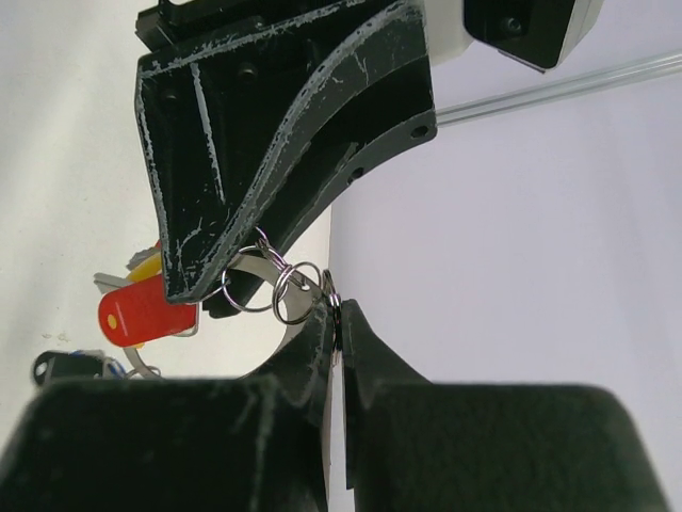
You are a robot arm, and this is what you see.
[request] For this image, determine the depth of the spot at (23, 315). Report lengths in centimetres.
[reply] 31.2cm
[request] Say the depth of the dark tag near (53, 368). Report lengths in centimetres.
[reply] 32.0cm
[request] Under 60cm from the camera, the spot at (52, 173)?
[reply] Yes
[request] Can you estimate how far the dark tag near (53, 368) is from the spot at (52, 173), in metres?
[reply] 0.160m
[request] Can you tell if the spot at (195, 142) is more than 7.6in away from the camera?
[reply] No
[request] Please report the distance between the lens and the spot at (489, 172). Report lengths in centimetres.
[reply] 83.3cm
